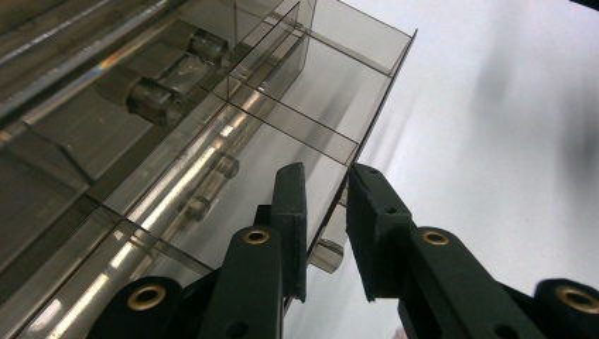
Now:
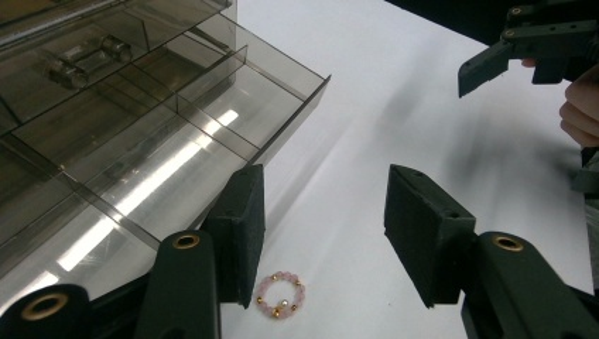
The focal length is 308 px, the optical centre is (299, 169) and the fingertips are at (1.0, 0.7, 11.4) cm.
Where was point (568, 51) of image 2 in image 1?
out of view
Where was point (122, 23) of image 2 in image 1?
[211, 9]
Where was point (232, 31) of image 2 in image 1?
[311, 5]
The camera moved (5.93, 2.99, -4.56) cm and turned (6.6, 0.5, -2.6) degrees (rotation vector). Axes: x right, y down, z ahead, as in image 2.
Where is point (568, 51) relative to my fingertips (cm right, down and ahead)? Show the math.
In image 1: out of view, so can't triangulate
Depth ≈ 19.6 cm
Right of the camera ≈ 17.3 cm
Down from the camera ≈ -7.6 cm
From the fingertips = (right, down, depth) − fingertips = (17.3, -7.6, 19.6) − (1.0, 0.7, 11.4) = (16.3, -8.3, 8.2) cm
Would the fingertips close on that exact spot? no
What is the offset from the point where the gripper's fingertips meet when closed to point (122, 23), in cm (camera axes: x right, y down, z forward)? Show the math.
In image 1: (211, 9)
Lens distortion: small
With the camera's turn undone = (211, 9) rotated by (-6.6, -0.5, 2.6) degrees = (219, 48)
Shift in x = 219 − 122 = 97 px
Pixels from centre = 219 − 299 = -80 px
Depth = (focal length × move right − pixels from centre × move ahead) / shift = (308 × 5.93 − (-80) × (-4.56)) / 97 = (1826.44 − 364.8) / 97 = 1461.64 / 97 = 15.1 cm
Right of the camera ≈ -8.8 cm
Down from the camera ≈ -7.3 cm
From the fingertips = (right, down, depth) − fingertips = (-8.8, -7.3, 15.1) − (1.0, 0.7, 11.4) = (-9.8, -8.0, 3.7) cm
Would the fingertips close on that exact spot? no
